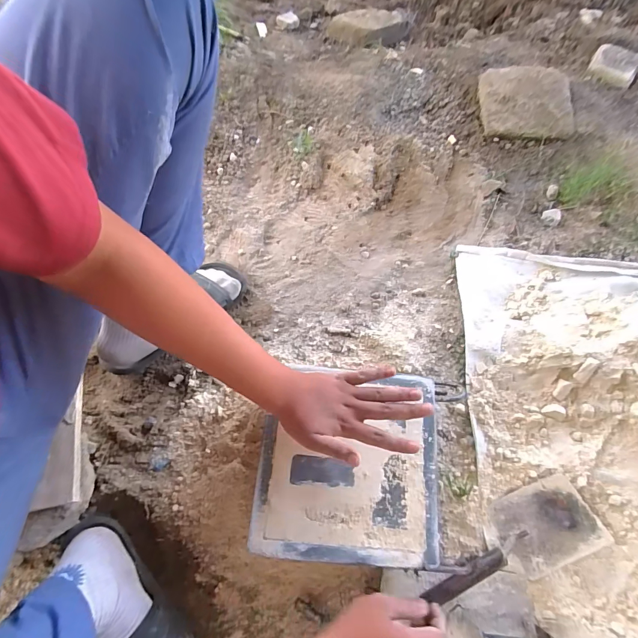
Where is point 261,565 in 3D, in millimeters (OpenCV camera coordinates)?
(-85, 365, 529)

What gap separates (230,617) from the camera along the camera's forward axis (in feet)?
1.690

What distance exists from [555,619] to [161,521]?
59.1 centimetres

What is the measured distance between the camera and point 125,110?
0.312m

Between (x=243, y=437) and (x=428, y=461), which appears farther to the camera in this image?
(x=243, y=437)

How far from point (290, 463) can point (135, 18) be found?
1.603 feet

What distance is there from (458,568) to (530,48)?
4.394 ft

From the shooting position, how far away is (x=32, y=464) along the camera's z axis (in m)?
0.365

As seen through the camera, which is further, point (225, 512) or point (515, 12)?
point (515, 12)

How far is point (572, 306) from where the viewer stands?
2.238 feet

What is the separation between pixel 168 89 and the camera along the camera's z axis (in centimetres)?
32.0

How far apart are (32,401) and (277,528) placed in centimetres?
31.0

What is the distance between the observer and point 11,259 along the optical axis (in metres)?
0.225

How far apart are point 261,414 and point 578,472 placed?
1.721 feet

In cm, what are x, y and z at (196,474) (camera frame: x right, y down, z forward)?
(-19.4, 24.7, 56.5)

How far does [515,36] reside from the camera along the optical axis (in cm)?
108.6

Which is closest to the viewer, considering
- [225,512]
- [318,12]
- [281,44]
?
[225,512]

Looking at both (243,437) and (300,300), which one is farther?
(300,300)

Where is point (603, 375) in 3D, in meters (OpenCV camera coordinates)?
(0.493, 0.097, 0.619)

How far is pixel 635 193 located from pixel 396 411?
78.5cm

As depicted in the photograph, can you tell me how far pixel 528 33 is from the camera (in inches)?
42.79

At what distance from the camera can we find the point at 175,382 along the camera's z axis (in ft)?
2.056

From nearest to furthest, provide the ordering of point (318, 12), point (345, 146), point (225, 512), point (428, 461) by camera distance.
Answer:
point (428, 461) → point (225, 512) → point (345, 146) → point (318, 12)
